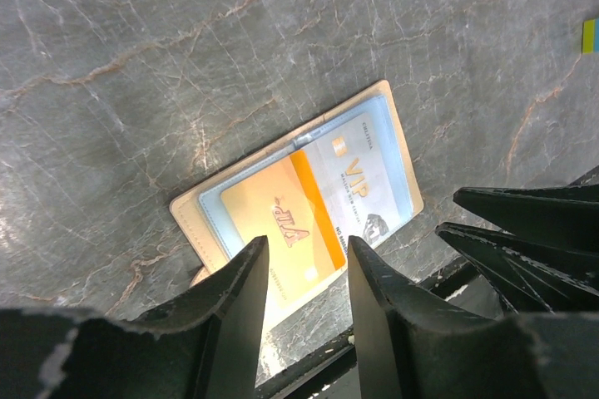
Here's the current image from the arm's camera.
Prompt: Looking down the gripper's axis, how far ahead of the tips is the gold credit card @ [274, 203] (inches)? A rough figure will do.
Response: 2

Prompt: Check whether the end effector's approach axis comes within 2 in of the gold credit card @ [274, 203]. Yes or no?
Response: yes

